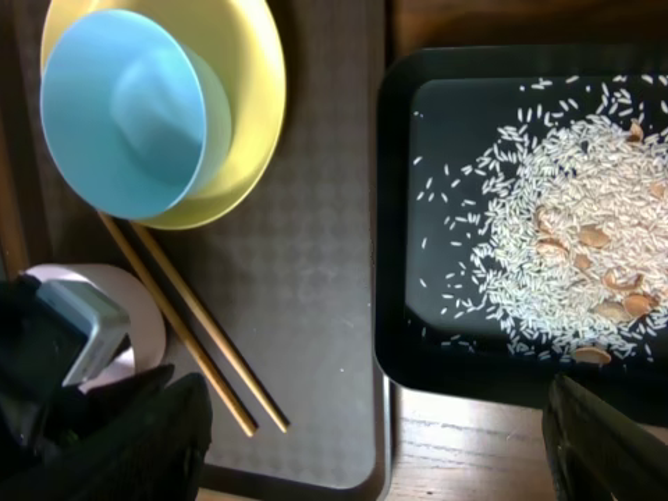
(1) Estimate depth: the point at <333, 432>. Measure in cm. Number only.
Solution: 33.2
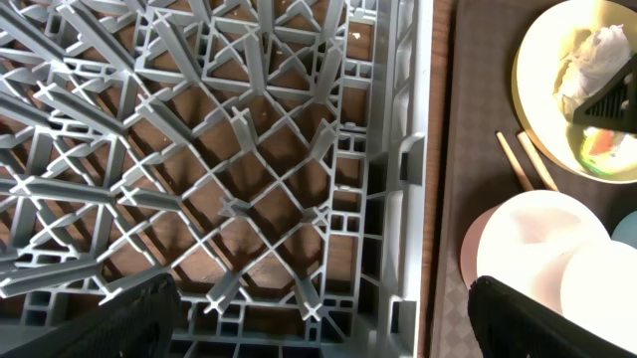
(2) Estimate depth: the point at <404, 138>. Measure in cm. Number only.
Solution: 20.3
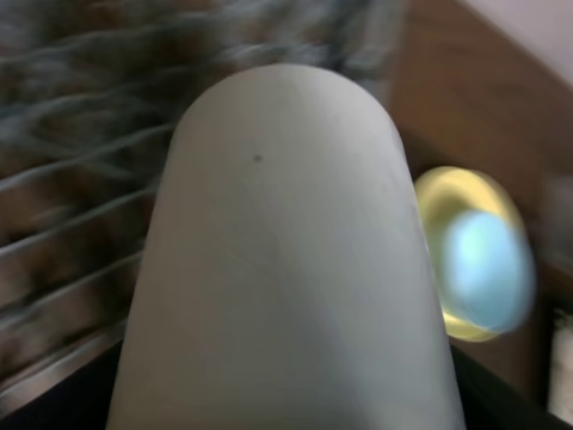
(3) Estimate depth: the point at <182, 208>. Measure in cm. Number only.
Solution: 7.6
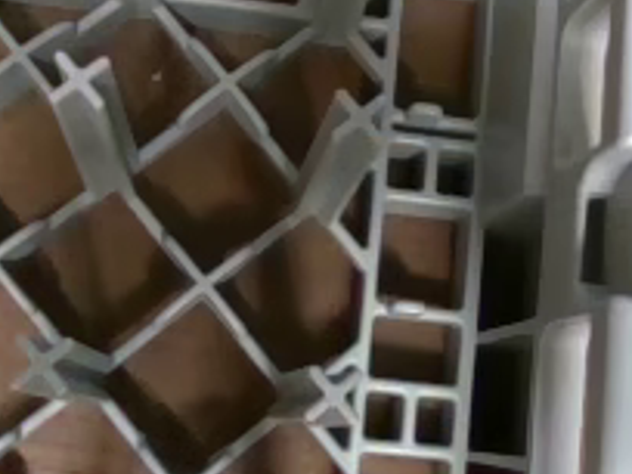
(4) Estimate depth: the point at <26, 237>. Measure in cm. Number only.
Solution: 26.2
